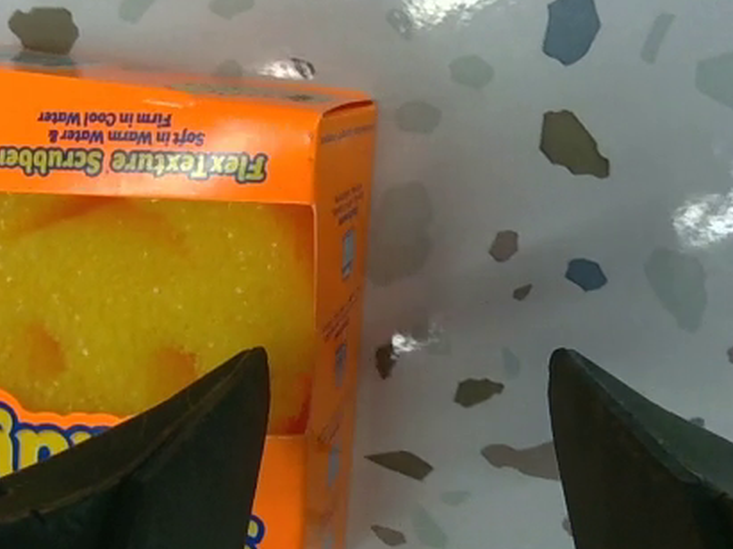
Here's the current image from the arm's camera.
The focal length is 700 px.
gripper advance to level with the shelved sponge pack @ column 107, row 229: 1.9 centimetres.
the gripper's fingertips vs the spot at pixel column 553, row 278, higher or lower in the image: Lower.
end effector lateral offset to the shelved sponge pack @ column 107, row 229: 6.2 centimetres left.
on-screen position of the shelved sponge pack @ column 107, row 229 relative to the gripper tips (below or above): Above.
